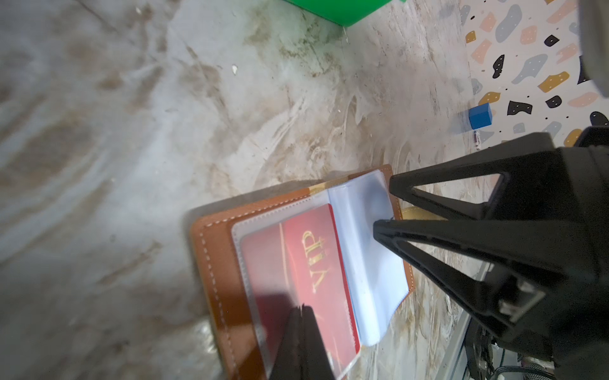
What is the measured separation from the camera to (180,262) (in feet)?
0.257

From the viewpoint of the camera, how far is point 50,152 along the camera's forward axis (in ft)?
0.197

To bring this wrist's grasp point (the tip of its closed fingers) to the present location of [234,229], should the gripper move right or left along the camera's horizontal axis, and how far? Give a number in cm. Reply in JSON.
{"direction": "left", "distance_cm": 2.6}

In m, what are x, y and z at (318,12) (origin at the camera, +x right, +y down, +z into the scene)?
(0.011, -0.113, 0.140)

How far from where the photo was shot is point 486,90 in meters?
0.519

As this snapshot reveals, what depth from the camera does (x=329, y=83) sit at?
0.478 feet

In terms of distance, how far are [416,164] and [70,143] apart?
0.836 feet

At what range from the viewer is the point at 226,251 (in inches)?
3.23

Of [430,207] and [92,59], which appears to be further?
[430,207]

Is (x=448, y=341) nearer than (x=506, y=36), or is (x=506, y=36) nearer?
(x=448, y=341)

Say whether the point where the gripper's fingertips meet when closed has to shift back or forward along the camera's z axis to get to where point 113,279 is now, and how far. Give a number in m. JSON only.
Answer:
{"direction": "back", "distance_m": 0.029}

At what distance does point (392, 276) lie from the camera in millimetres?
156

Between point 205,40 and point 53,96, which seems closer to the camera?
point 53,96

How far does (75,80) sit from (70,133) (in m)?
0.016

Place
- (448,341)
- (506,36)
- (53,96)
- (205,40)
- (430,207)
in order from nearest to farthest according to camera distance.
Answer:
(53,96)
(205,40)
(430,207)
(448,341)
(506,36)

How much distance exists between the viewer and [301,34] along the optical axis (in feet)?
0.433

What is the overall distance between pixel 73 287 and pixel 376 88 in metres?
0.216

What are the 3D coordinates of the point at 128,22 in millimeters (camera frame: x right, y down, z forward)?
(-60, -57, 75)

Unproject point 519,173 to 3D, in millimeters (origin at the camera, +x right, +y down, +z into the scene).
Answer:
(118, -12, 115)

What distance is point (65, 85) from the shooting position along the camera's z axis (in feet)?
0.208

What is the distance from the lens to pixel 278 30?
0.120m

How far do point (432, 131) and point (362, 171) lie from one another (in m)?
0.182

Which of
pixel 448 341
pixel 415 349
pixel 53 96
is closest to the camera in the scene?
pixel 53 96

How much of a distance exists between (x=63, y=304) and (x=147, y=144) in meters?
0.049

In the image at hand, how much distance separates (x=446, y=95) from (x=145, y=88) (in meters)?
0.397

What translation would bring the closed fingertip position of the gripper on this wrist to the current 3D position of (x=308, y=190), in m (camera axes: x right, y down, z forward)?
(0.004, -0.054, 0.017)

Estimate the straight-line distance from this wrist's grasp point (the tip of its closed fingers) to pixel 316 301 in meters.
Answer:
0.014
